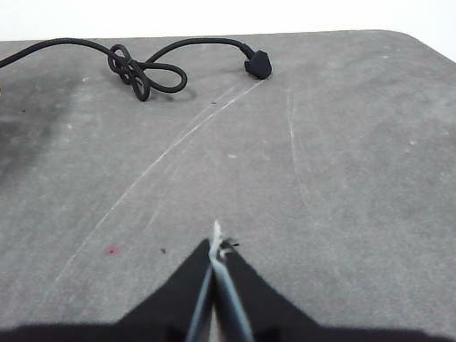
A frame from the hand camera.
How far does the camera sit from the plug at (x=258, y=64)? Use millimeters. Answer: Approximately 536mm
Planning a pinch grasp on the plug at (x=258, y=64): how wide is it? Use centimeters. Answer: Approximately 3.3cm
